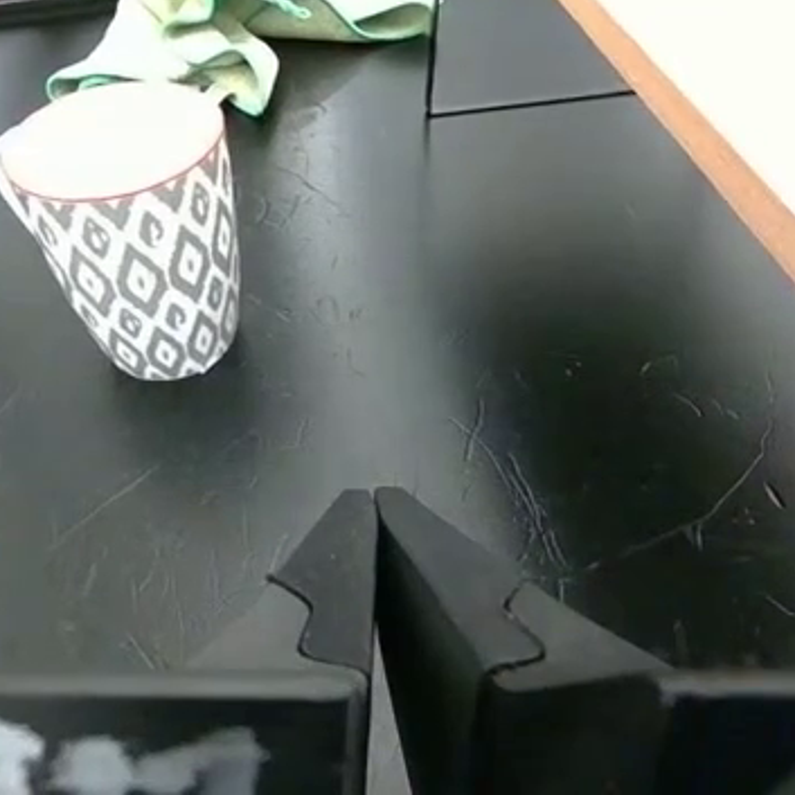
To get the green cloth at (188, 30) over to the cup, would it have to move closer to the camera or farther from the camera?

closer

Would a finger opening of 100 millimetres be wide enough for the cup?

yep

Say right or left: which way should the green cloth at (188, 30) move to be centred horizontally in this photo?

right

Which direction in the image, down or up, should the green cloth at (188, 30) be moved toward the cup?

down

